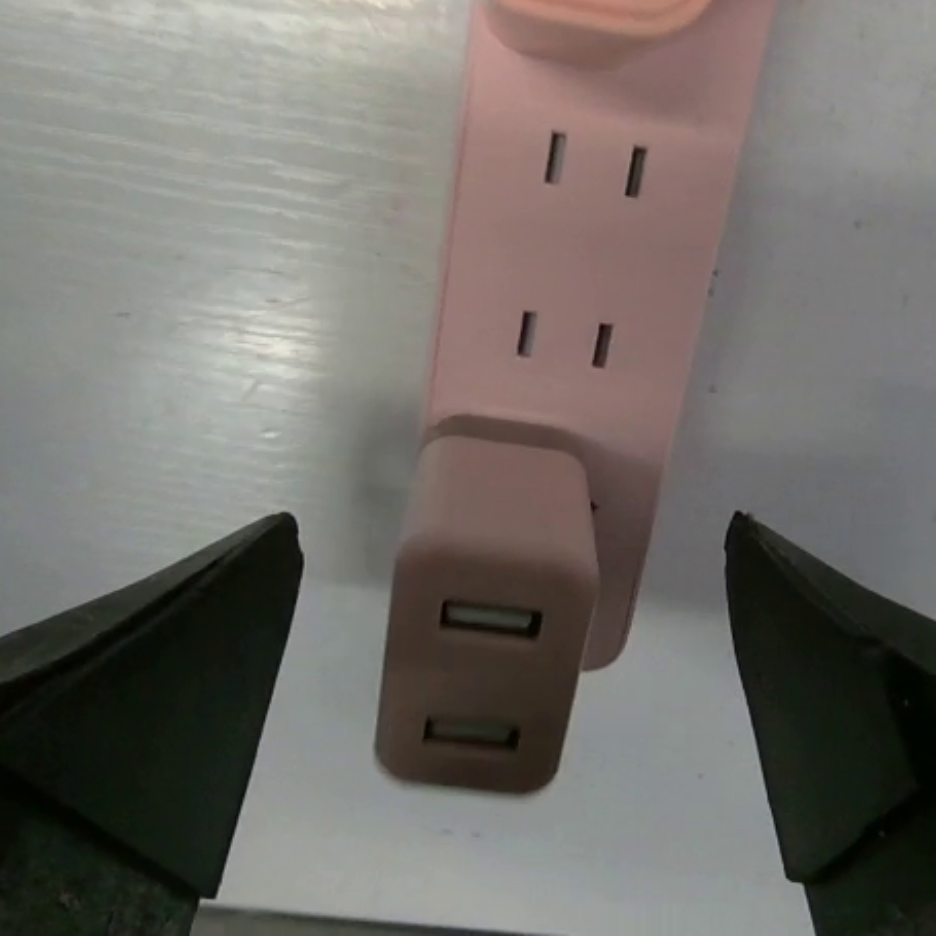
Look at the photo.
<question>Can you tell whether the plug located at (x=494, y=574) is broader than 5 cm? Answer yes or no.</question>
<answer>No</answer>
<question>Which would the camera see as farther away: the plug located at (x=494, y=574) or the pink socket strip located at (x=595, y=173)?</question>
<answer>The pink socket strip</answer>
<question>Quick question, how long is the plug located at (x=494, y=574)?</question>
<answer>~6 cm</answer>
